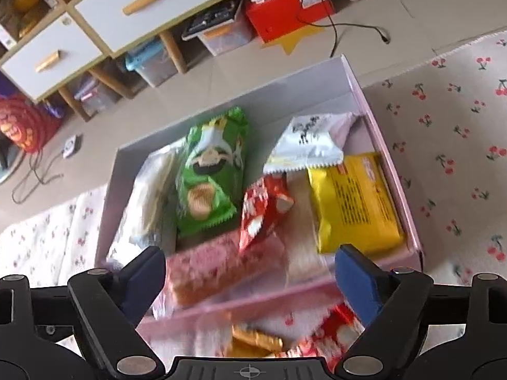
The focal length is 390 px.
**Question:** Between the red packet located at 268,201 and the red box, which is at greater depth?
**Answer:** The red box.

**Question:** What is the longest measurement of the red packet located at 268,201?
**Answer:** 5.1 centimetres.

